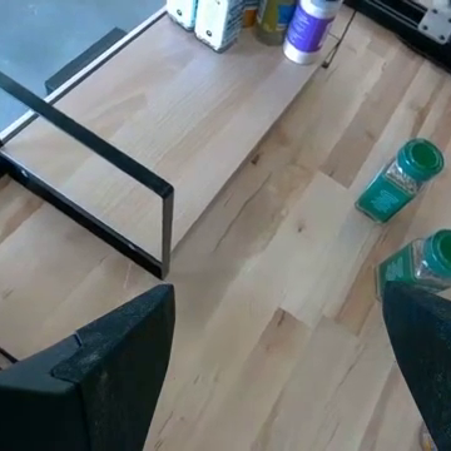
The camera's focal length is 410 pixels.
Before I pick it up, is the dark-lidded jar at pixel (415, 167) wider than 0.092 meters? True or false? Answer: false
Tell me how long the dark-lidded jar at pixel (415, 167) is, end to end. Answer: 0.110 meters
the dark-lidded jar at pixel (415, 167) or the purple label nearer to camera Answer: the dark-lidded jar
